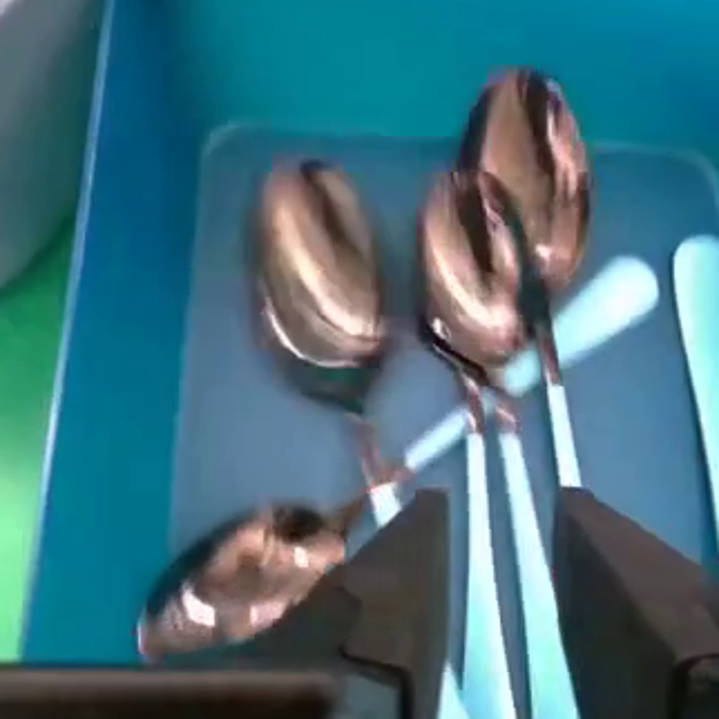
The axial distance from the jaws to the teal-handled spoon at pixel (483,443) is 9 cm.
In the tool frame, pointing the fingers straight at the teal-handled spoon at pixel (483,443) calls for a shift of 1 cm to the right and 3 cm down.
